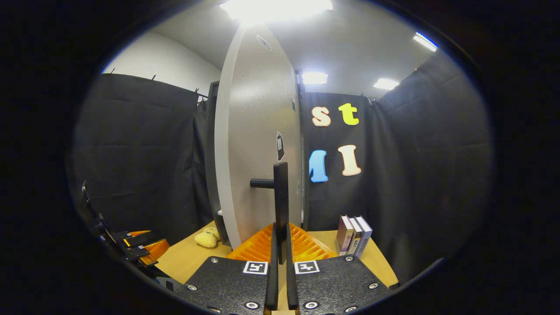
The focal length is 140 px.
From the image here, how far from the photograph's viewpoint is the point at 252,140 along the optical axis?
16.0 cm

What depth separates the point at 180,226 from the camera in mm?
910

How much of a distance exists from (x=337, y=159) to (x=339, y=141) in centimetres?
18.9

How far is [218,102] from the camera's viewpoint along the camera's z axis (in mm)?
119

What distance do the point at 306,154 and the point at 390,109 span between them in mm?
959

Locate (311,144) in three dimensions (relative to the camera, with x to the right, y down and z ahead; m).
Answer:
(0.263, -0.152, 1.148)

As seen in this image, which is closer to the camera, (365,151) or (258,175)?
(258,175)

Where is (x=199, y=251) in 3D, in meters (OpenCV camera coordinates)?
(-0.477, 0.609, 0.557)

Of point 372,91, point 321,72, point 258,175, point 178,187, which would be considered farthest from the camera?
point 372,91

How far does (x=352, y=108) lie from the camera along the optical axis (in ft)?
3.783

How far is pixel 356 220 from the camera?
0.529 m

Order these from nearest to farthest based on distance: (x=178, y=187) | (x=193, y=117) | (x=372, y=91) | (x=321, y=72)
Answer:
(x=178, y=187)
(x=193, y=117)
(x=321, y=72)
(x=372, y=91)

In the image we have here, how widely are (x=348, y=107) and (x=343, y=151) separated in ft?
1.702

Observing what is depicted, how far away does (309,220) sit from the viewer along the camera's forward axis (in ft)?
3.397

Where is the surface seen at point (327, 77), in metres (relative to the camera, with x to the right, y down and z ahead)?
(0.960, -1.927, 2.270)

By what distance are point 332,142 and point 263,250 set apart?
116.2 centimetres

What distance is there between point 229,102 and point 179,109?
1.451m

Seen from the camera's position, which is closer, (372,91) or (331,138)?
(331,138)

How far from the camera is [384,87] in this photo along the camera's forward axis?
2210mm

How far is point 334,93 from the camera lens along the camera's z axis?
120.6 cm

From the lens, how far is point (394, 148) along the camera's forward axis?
782 millimetres

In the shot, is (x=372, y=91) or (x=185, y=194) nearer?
(x=185, y=194)

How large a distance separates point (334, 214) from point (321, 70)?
106.27 inches
